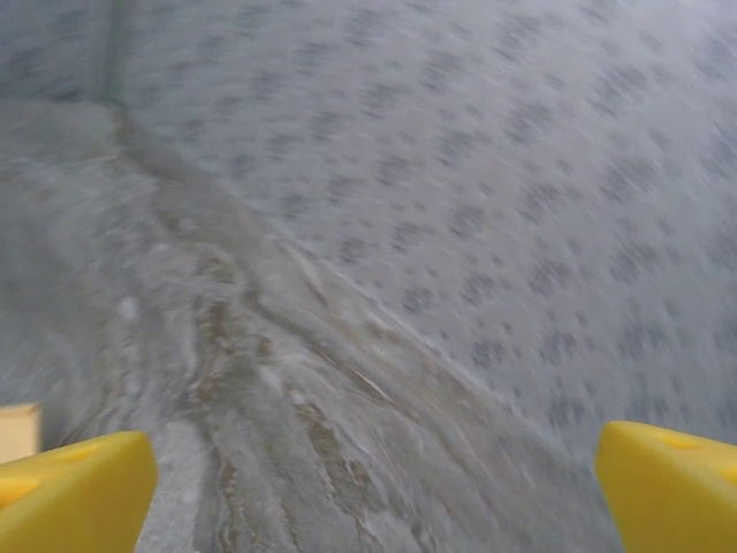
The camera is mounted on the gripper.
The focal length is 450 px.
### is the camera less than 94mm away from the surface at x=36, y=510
yep

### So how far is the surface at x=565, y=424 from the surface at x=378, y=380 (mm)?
About 247mm, straight-line.

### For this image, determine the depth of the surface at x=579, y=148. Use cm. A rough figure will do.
47cm.

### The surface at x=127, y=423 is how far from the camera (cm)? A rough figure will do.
It's about 35cm away.

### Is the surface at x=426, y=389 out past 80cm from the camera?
nope

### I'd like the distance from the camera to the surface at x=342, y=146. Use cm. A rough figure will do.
That's 60cm.

